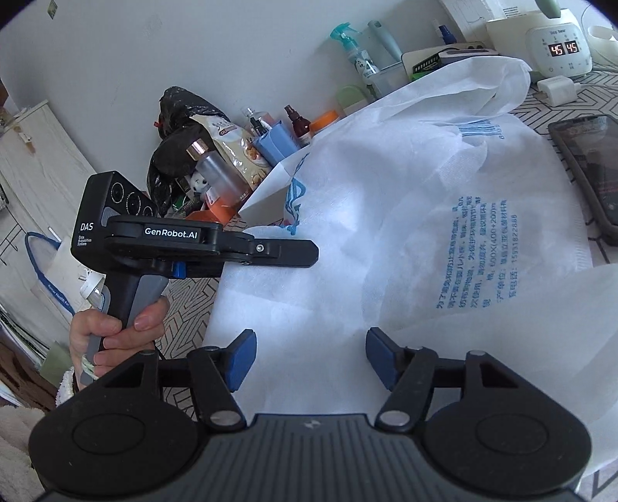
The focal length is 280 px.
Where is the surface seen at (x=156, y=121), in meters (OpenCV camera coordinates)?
(-0.497, -0.468, 0.750)

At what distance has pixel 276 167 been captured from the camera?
541 millimetres

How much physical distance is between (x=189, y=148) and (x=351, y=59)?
1.223ft

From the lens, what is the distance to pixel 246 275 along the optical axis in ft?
0.58

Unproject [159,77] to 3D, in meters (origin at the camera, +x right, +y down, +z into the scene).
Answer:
(-0.443, -0.553, 0.625)

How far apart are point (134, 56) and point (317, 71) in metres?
0.60

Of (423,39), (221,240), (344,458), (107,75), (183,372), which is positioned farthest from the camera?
(107,75)

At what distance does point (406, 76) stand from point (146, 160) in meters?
0.92

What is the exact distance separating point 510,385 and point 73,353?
0.998 feet

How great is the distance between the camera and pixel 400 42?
41.3 centimetres

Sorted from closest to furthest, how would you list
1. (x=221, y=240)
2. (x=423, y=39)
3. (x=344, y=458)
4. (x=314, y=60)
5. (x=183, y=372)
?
(x=344, y=458) < (x=183, y=372) < (x=221, y=240) < (x=423, y=39) < (x=314, y=60)

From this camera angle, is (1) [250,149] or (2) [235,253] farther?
(1) [250,149]

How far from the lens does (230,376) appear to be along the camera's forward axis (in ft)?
0.30

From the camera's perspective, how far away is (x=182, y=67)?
58.8 cm

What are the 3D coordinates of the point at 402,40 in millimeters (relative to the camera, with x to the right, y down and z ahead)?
(178, -437, 410)

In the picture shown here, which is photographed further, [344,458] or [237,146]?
[237,146]

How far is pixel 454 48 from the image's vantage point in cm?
33.1

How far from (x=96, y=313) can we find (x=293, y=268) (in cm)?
16.4

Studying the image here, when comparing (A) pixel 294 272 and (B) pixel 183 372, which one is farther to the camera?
(A) pixel 294 272

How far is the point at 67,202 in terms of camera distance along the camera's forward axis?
34.55 inches

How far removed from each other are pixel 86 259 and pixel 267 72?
1.933 feet

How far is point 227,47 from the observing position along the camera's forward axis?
20.68 inches

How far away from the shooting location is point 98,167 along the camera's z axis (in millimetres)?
997
